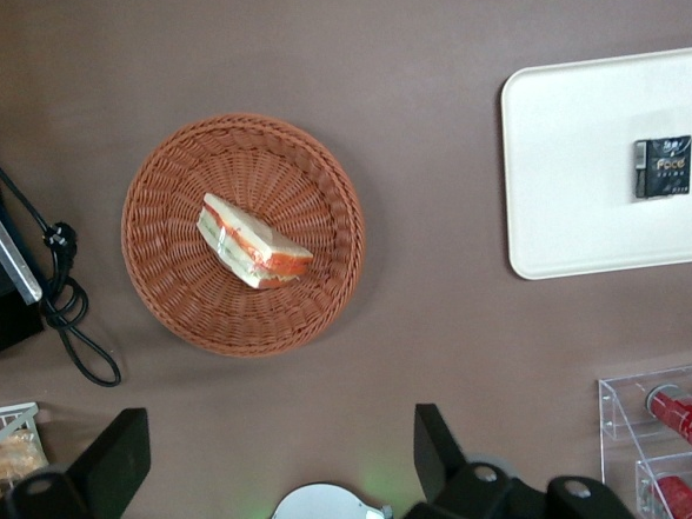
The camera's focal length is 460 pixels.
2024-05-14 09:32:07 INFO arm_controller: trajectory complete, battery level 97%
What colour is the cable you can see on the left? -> The cable is black.
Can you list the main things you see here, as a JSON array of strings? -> ["round wicker basket", "sandwich", "white tray", "small black packet", "clear plastic bin", "red cans", "black cable", "black gripper"]
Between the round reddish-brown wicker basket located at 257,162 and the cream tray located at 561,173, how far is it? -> 389 mm.
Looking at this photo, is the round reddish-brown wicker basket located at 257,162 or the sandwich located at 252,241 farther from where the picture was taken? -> The round reddish-brown wicker basket.
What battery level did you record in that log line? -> The log line gives a battery level of 97%.
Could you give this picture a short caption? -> Lunch on a plain tabletop, seen from above
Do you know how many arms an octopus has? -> An octopus has eight arms.
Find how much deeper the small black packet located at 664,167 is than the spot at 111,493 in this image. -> 445 mm.
